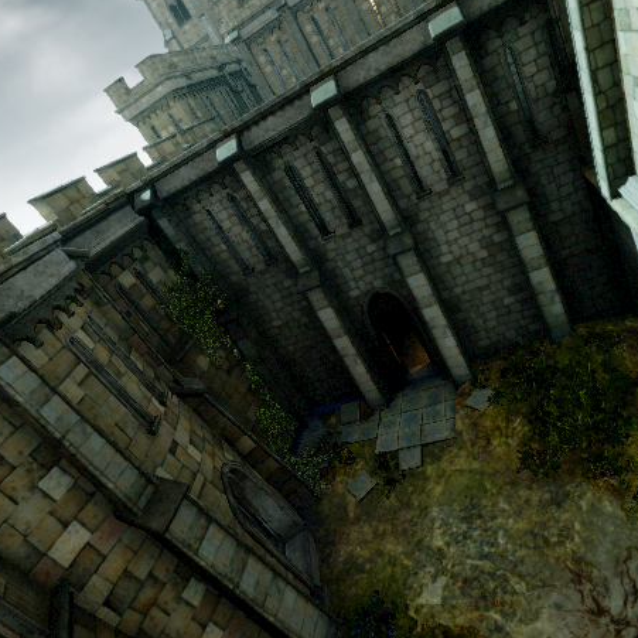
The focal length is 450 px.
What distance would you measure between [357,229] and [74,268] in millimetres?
7697

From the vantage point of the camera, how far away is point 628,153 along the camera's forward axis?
8.62 meters

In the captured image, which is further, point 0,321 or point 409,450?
point 409,450

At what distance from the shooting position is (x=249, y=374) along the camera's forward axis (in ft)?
55.1

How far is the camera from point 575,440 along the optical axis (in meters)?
10.7

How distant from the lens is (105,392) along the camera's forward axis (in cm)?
912

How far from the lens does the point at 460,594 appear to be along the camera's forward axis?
32.6ft

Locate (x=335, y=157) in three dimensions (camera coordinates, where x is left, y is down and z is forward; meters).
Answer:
(-0.51, -4.64, 12.75)

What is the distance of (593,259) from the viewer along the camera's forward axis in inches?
492

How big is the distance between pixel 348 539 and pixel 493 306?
8.14 meters

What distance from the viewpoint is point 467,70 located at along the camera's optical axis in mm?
10412

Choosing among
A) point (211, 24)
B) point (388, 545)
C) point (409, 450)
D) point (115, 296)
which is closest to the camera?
point (388, 545)

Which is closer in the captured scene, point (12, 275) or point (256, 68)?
point (12, 275)

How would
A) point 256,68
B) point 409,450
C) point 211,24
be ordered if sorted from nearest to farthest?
point 409,450 → point 256,68 → point 211,24

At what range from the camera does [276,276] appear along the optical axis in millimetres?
15464

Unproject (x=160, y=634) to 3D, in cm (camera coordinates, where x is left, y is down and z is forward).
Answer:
(282, 566, 856)

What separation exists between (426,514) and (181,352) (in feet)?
28.3

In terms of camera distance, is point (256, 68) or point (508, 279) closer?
point (508, 279)

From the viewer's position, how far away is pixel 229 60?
113 feet

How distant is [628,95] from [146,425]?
11.3 meters

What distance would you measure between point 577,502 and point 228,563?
24.6 feet

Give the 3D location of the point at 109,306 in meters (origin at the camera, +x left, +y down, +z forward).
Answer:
(4.92, -0.33, 10.99)

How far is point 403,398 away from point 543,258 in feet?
22.1
